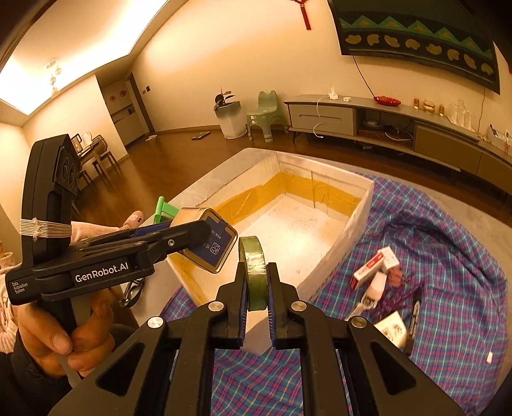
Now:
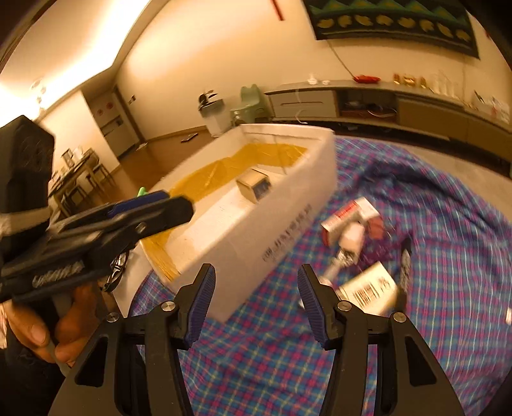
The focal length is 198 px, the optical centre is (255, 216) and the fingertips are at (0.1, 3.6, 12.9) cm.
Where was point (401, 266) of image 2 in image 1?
[412, 314]
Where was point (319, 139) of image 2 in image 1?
[360, 186]
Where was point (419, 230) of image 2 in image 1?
[430, 281]
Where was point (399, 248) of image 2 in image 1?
[411, 296]
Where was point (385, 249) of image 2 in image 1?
[400, 297]
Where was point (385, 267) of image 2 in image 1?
[399, 314]
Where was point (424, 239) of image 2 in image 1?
[433, 289]
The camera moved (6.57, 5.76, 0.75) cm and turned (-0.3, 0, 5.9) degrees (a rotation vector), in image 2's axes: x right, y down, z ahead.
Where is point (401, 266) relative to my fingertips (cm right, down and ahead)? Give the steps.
Match in image 1: (412, 314)
Lens distortion: too large to triangulate
Depth: about 18.0 cm
Right of the camera: about 17.2 cm
Down from the camera: about 5.8 cm
Offset = (right, down, depth) - fingertips = (17.2, 5.8, 18.0) - (0.1, 3.6, 12.9) = (17.1, 2.2, 5.1) cm
Between the fingers? no
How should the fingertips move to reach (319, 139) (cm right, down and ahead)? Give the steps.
Match in image 1: (360, 186)
Lens distortion: too large to triangulate
Depth: about 29.1 cm
Right of the camera: about 10.4 cm
Down from the camera: about -12.6 cm
Offset = (right, down, depth) - fingertips = (10.4, -12.6, 29.1) - (0.1, 3.6, 12.9) = (10.3, -16.2, 16.2) cm
Between the fingers? no
